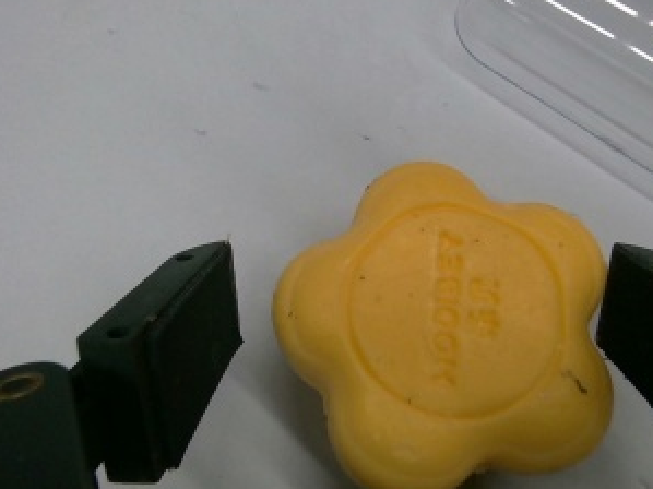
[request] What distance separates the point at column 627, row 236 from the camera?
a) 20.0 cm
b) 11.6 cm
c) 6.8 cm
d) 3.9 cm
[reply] b)
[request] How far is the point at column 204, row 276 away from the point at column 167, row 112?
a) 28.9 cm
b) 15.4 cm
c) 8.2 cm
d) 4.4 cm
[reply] c)
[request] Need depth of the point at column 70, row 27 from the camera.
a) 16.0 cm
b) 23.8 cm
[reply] a)
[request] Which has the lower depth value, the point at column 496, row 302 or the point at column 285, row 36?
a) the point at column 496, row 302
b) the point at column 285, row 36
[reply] a)
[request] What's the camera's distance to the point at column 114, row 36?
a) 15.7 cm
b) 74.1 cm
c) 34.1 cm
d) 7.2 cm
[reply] a)
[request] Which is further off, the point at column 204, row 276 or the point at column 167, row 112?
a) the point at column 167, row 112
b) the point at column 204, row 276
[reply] a)
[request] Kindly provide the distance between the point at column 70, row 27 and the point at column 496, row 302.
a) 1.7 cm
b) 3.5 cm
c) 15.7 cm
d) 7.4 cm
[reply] c)
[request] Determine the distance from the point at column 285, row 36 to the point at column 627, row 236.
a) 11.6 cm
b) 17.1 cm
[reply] a)
